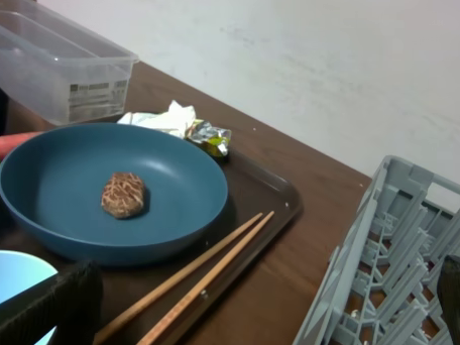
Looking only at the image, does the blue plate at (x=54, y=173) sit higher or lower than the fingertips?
Higher
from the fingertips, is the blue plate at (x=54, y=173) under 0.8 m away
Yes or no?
Yes
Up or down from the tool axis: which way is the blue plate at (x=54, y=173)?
Down
